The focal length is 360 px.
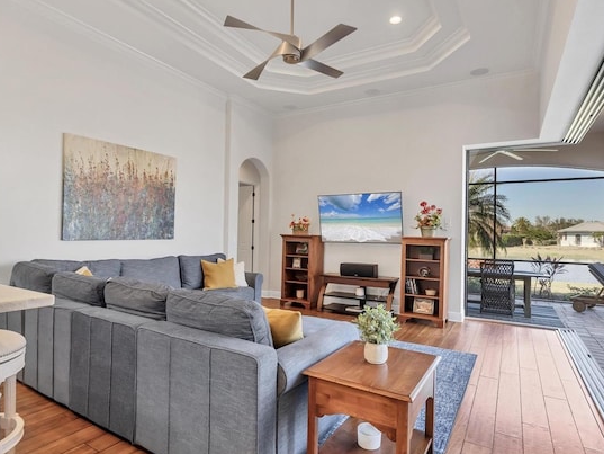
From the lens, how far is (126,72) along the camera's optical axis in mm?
4481

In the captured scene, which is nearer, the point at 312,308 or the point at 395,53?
the point at 395,53

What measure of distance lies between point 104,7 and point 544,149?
564 centimetres

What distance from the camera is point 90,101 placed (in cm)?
412

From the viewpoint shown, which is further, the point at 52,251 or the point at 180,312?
the point at 52,251

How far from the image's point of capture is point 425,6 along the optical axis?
377 centimetres

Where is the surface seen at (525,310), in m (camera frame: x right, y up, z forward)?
(3.12, -1.16, 4.94)

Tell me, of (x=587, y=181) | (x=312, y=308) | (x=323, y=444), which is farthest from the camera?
(x=312, y=308)

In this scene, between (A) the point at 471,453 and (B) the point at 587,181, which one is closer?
(A) the point at 471,453

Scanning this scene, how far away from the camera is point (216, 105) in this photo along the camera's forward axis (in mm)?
5745

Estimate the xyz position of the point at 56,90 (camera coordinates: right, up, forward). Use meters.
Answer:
(-2.57, 1.43, 3.82)

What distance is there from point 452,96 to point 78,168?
5009mm

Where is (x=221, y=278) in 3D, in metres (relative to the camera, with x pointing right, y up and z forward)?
(-1.09, -0.70, 4.86)

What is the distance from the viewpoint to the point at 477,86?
506cm

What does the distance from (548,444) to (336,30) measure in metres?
3.20

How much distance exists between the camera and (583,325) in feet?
14.1

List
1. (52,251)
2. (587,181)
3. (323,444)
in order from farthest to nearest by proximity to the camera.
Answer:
(587,181) > (52,251) > (323,444)

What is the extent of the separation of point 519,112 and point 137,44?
4951mm

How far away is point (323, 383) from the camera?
1669 millimetres

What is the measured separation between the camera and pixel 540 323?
477 centimetres

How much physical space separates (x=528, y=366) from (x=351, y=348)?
242cm

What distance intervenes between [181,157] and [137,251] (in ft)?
4.87

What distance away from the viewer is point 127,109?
178 inches
